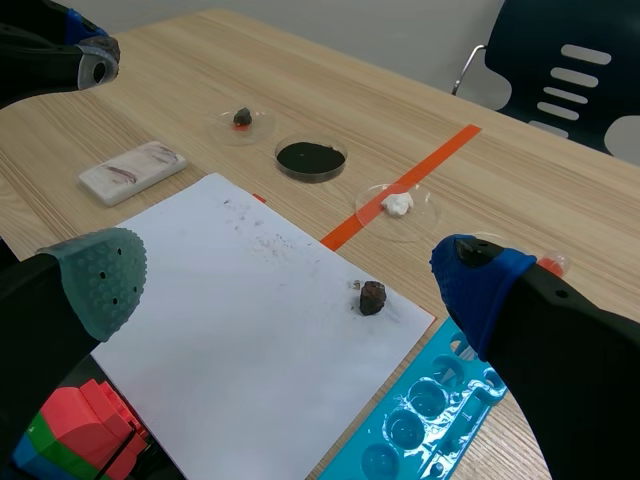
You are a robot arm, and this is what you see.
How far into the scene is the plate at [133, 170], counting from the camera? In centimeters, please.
That's 43.0 cm.
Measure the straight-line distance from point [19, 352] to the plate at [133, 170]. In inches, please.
It comes to 15.7 in.
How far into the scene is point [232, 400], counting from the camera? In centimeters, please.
Around 28.0 cm.
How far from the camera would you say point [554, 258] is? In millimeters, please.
Maybe 380 mm.
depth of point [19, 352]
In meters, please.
I'd say 0.075 m.
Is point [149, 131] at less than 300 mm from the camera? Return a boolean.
False
